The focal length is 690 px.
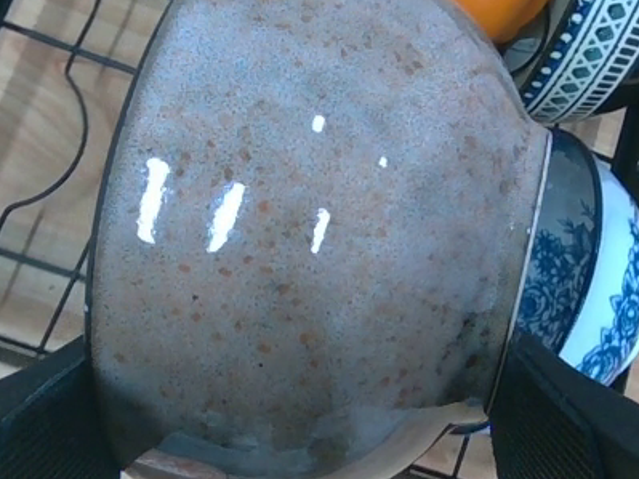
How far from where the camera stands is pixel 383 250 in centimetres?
10.2

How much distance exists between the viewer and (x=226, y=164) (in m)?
0.10

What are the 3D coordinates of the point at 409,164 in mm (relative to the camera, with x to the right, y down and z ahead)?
(13, -11, 103)

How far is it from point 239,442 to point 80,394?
0.03 meters

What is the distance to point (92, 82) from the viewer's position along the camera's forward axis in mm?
311

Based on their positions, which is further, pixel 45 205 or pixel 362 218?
pixel 45 205

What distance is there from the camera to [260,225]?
0.324 feet

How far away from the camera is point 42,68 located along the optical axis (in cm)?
31.1

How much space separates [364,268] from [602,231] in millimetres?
130

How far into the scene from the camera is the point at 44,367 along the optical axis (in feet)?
0.37

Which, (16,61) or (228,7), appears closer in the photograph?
(228,7)

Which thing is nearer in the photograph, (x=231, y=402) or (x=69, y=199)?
(x=231, y=402)

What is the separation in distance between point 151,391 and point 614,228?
6.20 inches

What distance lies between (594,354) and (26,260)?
0.749ft

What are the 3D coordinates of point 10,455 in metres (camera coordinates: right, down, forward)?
(-0.040, 0.028, 0.090)

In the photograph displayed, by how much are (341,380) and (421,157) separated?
36 millimetres

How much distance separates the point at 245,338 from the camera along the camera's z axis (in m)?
0.10

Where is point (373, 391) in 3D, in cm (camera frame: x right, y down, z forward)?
(0.9, 2.4, 10.8)

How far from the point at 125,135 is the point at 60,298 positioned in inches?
8.64

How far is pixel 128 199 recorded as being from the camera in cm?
9.9

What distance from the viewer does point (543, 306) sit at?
0.659ft
